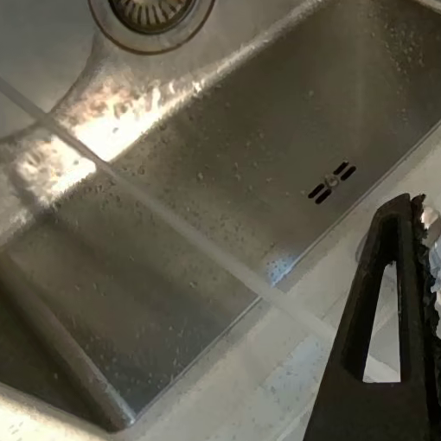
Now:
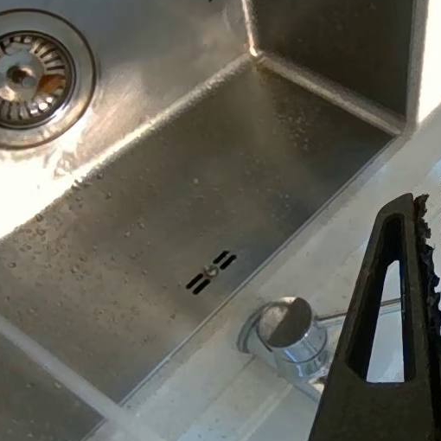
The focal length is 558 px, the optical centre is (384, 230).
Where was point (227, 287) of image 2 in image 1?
[347, 200]
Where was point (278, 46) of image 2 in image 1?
out of view
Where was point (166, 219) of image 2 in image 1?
[284, 130]
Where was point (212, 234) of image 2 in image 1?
[330, 146]
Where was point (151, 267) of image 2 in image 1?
[273, 177]
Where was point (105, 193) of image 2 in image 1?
[224, 104]
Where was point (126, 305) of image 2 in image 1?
[251, 212]
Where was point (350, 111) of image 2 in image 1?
out of view
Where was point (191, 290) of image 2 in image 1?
[313, 199]
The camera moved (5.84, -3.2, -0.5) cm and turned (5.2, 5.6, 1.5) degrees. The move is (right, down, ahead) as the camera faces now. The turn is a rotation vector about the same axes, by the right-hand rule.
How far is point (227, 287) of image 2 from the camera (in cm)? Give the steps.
Match in image 1: (347, 200)
Lens distortion: small
Corrected for the turn = (347, 200) rotated by (-5.2, -5.6, -1.5) degrees = (292, 252)
Shift in x = 292 - 227 = 65 px
Pixels from centre = 292 - 384 = -92 px
Depth = (focal length * move right - pixels from centre * move ahead) / shift = (558 * 5.84 - (-92) * (-0.5)) / 65 = (3258.72 - 46) / 65 = 3212.72 / 65 = 49.4 cm
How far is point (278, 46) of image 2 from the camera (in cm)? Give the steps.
Match in image 1: out of view, so can't triangulate
Estimated depth: about 62.4 cm
